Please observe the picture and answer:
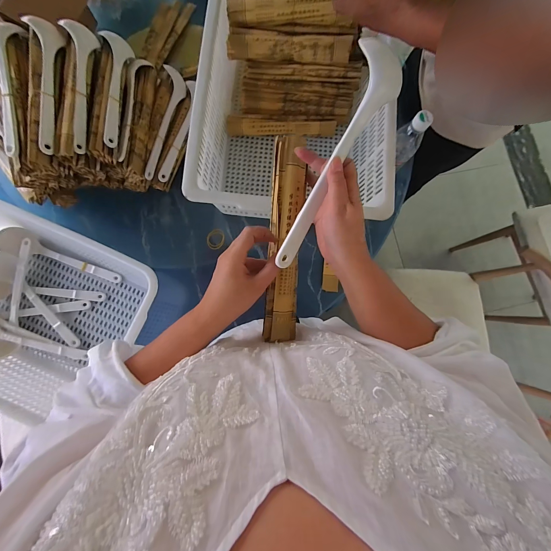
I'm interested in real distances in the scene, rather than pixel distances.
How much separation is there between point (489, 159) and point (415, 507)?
187.2cm

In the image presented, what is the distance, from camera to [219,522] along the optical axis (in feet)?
0.52

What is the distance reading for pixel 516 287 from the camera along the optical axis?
58.20 inches

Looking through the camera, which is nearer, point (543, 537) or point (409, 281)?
point (543, 537)

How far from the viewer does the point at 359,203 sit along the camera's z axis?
0.983 ft

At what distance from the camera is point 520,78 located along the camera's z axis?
1.774ft

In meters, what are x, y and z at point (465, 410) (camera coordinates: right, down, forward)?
(0.151, 0.107, 0.217)

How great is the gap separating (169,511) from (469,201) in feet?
6.29

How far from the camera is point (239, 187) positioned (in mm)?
680

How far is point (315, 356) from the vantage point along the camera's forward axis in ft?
0.94

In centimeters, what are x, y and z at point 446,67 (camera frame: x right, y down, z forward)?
(40.0, -48.7, 63.9)

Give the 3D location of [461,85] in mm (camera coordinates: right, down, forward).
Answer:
(431, -441, 634)

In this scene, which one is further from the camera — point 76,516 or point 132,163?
point 132,163

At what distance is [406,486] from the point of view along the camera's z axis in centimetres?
17.3

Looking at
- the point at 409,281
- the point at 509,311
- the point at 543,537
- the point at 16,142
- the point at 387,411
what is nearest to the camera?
the point at 543,537

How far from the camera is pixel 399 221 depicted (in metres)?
1.50

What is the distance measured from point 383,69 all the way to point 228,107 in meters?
0.52

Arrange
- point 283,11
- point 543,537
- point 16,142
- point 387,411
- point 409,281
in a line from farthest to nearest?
point 409,281 > point 283,11 > point 16,142 > point 387,411 > point 543,537

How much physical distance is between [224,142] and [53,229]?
1.433ft

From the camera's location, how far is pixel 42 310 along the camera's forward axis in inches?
24.92

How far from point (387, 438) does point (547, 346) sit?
1816mm

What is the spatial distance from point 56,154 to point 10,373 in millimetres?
467

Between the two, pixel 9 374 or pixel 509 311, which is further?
pixel 509 311
